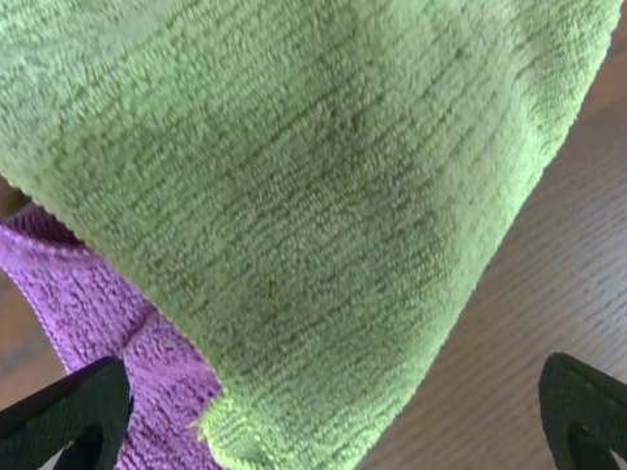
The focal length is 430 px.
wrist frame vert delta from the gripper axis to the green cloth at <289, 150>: up by 4.7 cm
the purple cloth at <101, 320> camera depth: 14.5 cm
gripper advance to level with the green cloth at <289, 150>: 3.0 cm
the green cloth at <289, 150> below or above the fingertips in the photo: above
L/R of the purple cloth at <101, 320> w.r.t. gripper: left
